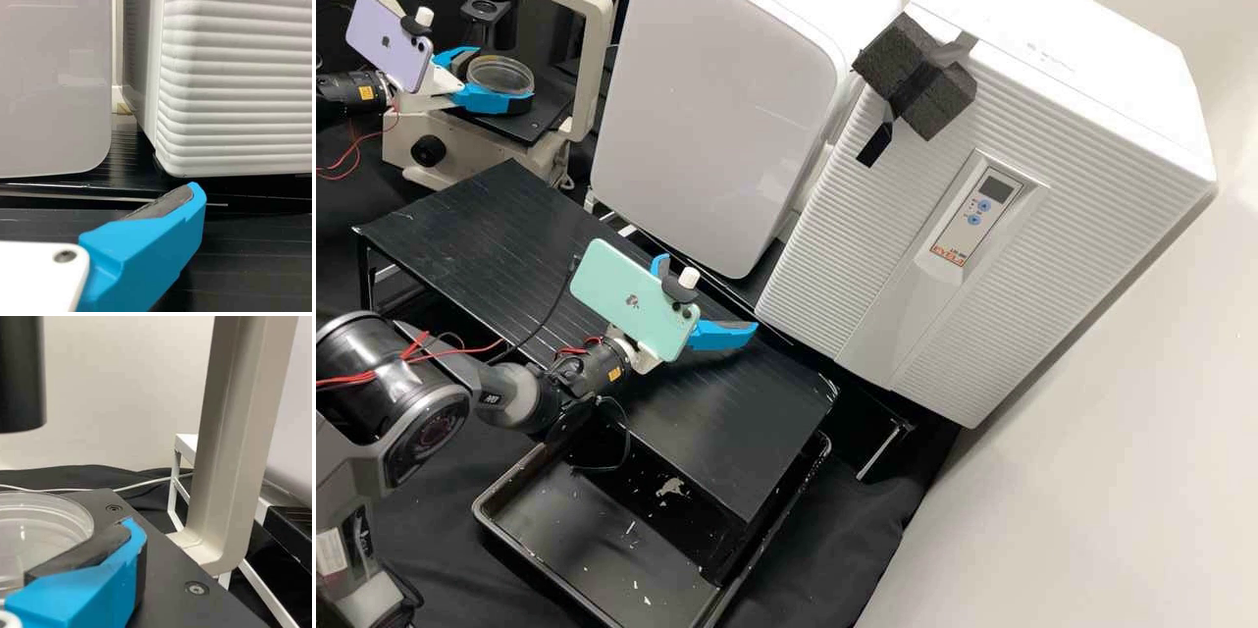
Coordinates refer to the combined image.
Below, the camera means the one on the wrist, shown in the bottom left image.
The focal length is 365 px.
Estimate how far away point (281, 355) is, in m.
0.18
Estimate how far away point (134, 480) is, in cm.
73.5
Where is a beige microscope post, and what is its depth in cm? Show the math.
Location: (225, 438)
Opposite edges: (200, 427), (271, 442)
Span in the image = √((271 − 200)² + (442 − 427)²) = 73 px
Actual span ≈ 4.1 cm
Distance from the camera = focal length × actual span ÷ span in the image = 365 × 4.1 ÷ 73 = 20.5 cm
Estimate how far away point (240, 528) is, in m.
0.22
